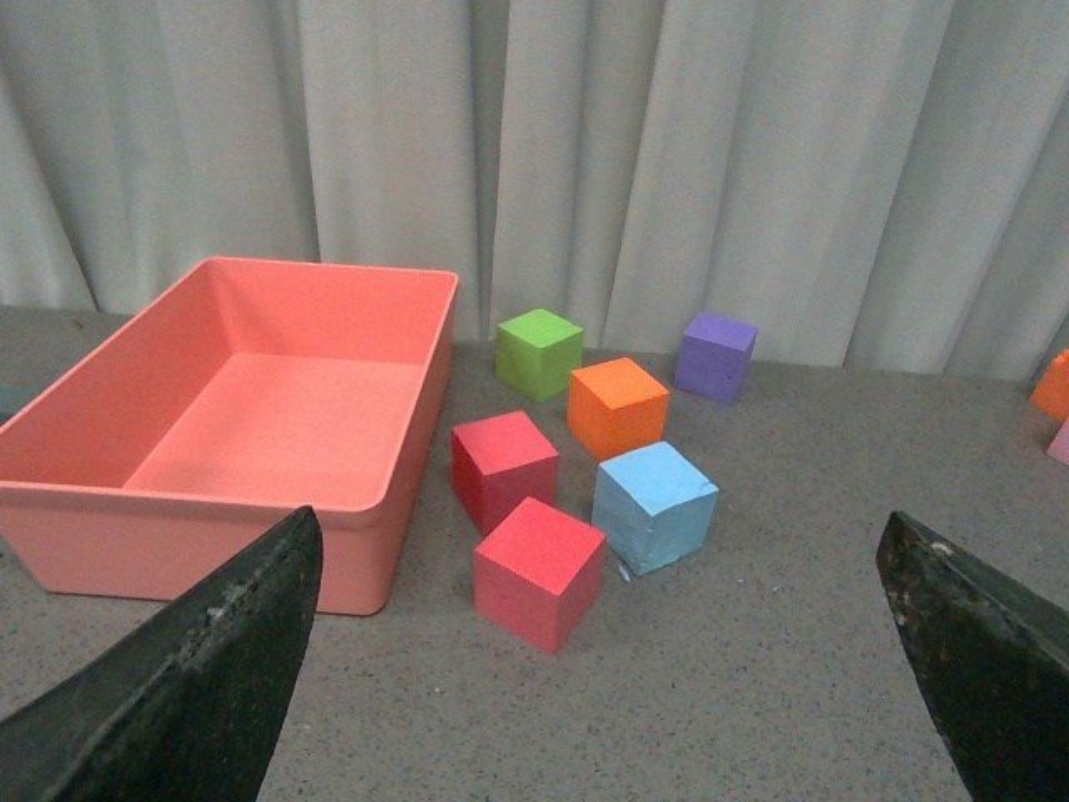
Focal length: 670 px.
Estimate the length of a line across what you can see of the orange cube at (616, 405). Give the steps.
Real size ≈ 9.3 cm
Edge pixels: (567, 422), (667, 389)
Size in the image = √((667 - 567)² + (422 - 389)²) = 105 px
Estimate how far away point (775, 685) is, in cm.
39.7
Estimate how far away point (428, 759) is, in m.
0.349
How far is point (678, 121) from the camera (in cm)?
58.6
